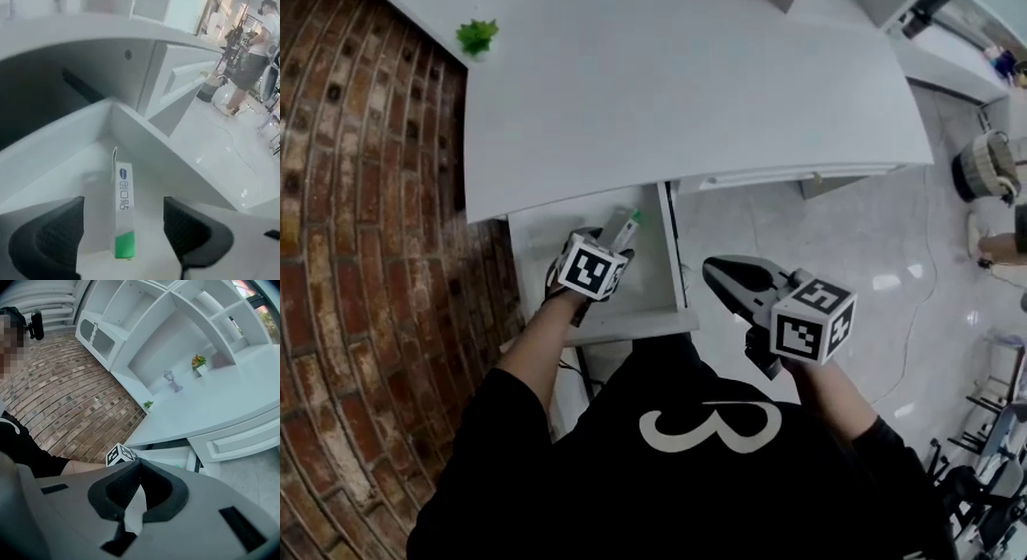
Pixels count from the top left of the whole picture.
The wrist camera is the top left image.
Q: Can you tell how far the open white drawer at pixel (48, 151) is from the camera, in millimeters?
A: About 149 millimeters
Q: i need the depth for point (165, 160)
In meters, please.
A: About 0.194 meters
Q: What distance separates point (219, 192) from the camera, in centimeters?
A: About 15.9 centimeters
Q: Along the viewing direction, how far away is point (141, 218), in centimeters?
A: About 17.0 centimeters
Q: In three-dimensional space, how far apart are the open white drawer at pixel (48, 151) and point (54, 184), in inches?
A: About 2.4 inches
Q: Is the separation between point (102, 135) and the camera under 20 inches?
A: Yep
